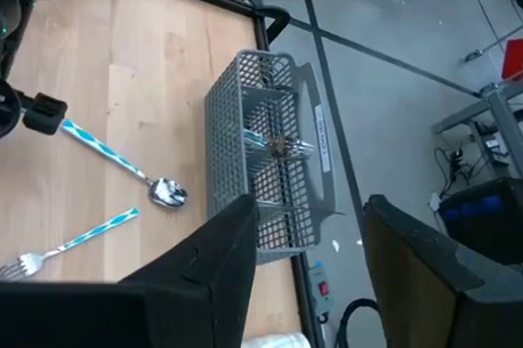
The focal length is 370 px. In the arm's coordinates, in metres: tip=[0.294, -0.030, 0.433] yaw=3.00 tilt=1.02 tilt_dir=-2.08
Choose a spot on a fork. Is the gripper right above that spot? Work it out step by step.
Fork: at (26, 266)
Going straight down, the gripper lands at: (94, 329)
Error right in the picture ≈ -0.089 m
Error up in the picture ≈ 0.060 m
Picture right, in the arm's axes = (cos(yaw), sin(yaw)) = (cos(3.00), sin(3.00)) = (-0.990, 0.141)
Picture up, in the arm's axes = (-sin(yaw), cos(yaw)) = (-0.141, -0.990)
Move = error right × picture right + error up × picture up = -0.089 × (-0.990, 0.141) + 0.060 × (-0.141, -0.990) = (0.080, -0.072) m
Target = tip + move = (0.294, -0.030) + (0.080, -0.072) = (0.374, -0.102) m
Length of the move = √(0.080² + (-0.072)²) = 0.108 m
Lined up (within 0.02 m)? 0.108 ≥ 0.02, so no
